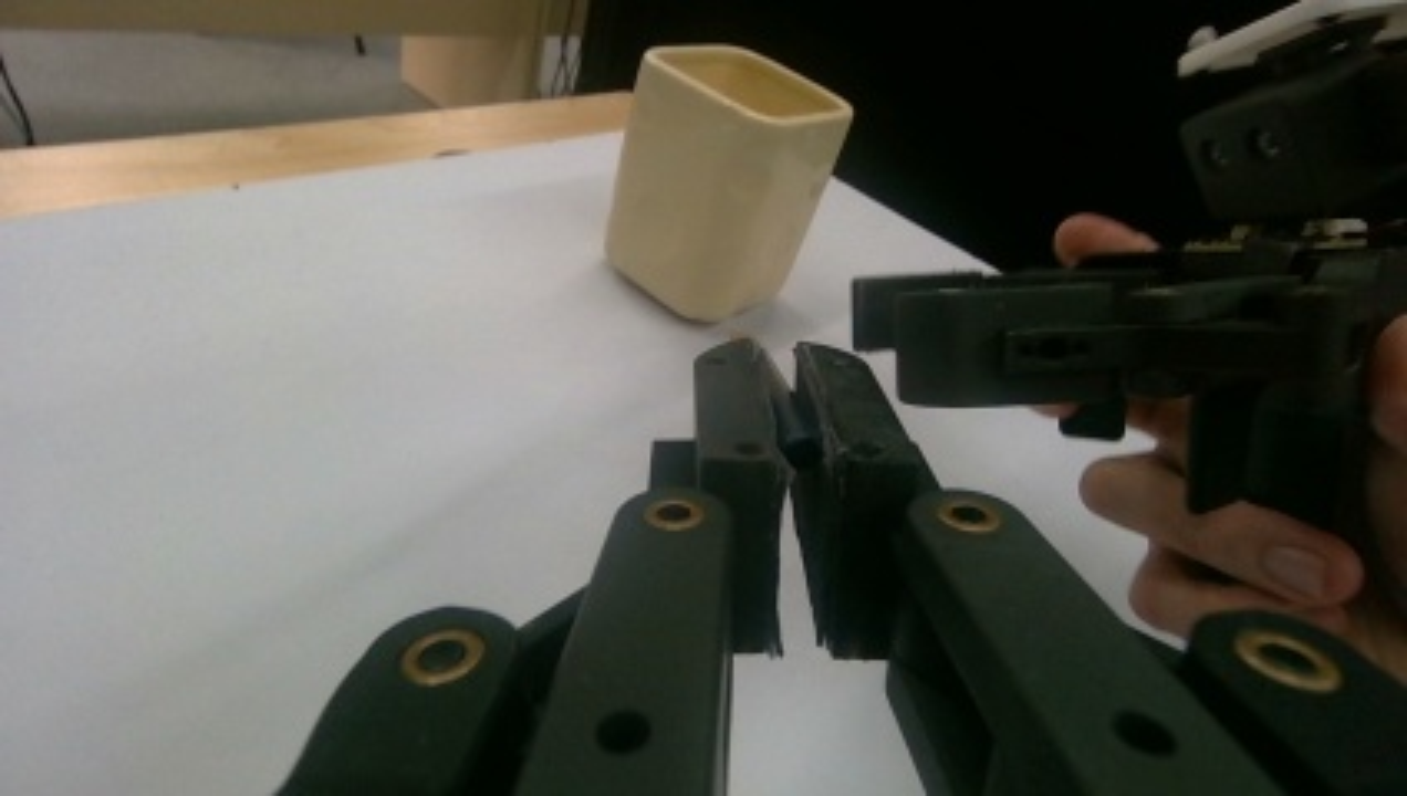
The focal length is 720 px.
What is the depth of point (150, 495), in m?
0.220
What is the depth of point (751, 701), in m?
0.223
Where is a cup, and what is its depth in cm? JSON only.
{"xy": [735, 127], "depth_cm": 30.2}
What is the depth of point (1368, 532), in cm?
16.5
